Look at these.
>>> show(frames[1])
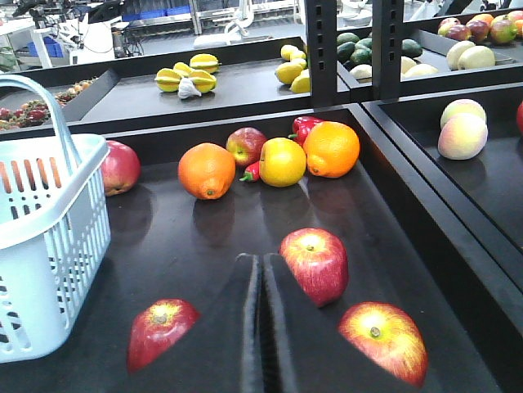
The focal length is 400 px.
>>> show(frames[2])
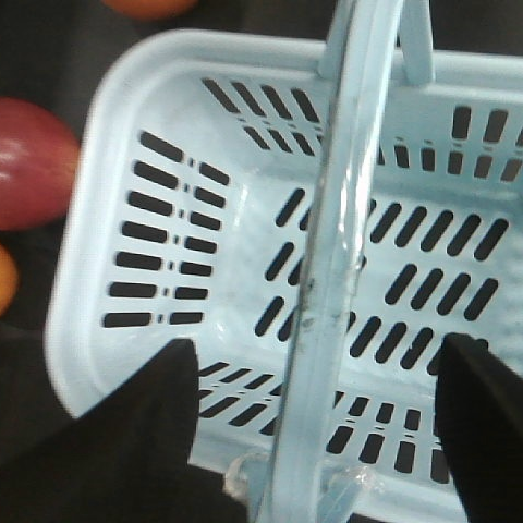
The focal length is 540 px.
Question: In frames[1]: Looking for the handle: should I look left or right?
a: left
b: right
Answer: a: left

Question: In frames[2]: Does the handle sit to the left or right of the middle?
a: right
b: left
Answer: a: right

